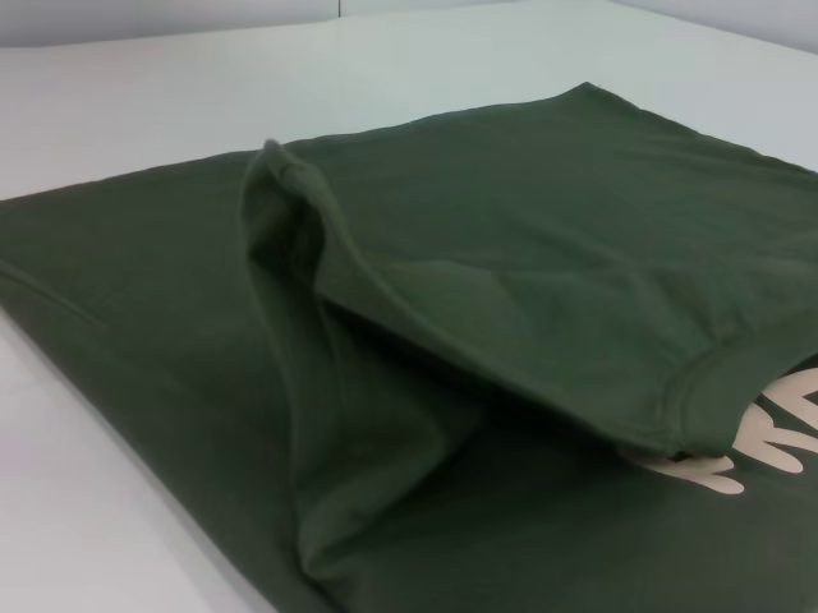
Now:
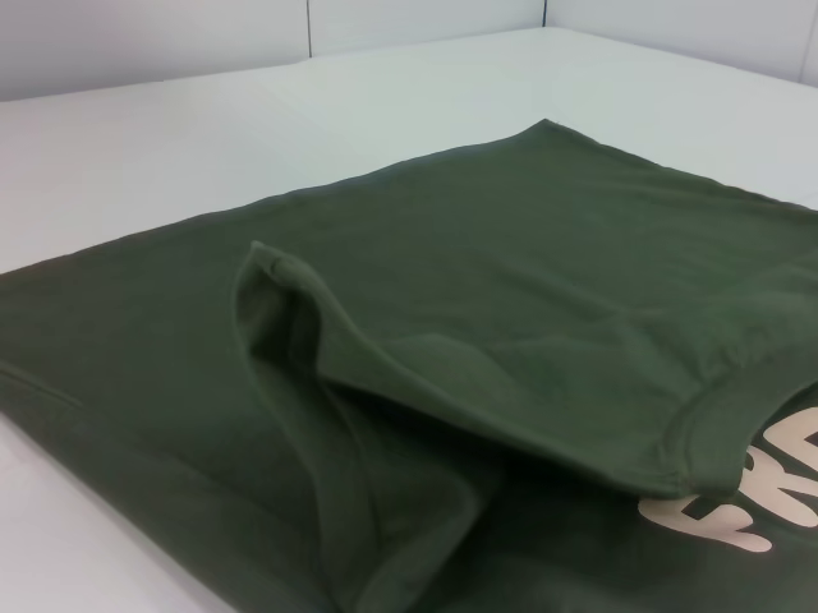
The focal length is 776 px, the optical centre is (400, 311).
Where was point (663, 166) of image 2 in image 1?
[703, 134]
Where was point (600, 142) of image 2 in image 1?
[639, 107]
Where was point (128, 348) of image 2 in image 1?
[140, 269]
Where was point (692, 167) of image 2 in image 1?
[731, 137]
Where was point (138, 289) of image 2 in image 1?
[157, 217]
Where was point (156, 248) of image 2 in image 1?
[179, 181]
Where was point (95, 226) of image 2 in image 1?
[122, 157]
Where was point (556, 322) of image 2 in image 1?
[569, 273]
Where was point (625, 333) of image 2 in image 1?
[638, 288]
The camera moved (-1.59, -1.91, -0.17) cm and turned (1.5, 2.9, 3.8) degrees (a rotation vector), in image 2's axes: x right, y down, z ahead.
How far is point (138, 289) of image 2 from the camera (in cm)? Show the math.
Match in image 1: (157, 217)
Lens distortion: small
With the camera's turn undone = (157, 217) rotated by (-1.5, -2.9, -3.8) degrees = (109, 254)
Disparity in y = 254 - 289 = -35 px
Pixels from centre = 254 - 311 = -57 px
Depth = (focal length · move down - pixels from centre · move ahead) / disparity = (776 · (-1.91) - (-57) · (-0.17)) / (-35) = (-1482.16 - 9.69) / (-35) = -1491.85 / (-35) = 42.6 cm
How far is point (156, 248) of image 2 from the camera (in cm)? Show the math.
Match in image 1: (179, 181)
Lens distortion: small
With the camera's turn undone = (179, 181) rotated by (-1.5, -2.9, -3.8) degrees = (129, 216)
Disparity in y = 216 - 248 = -32 px
Pixels from centre = 216 - 311 = -95 px
Depth = (focal length · move down - pixels from centre · move ahead) / disparity = (776 · (-1.91) - (-95) · (-0.17)) / (-32) = (-1482.16 - 16.15) / (-32) = -1498.31 / (-32) = 46.8 cm
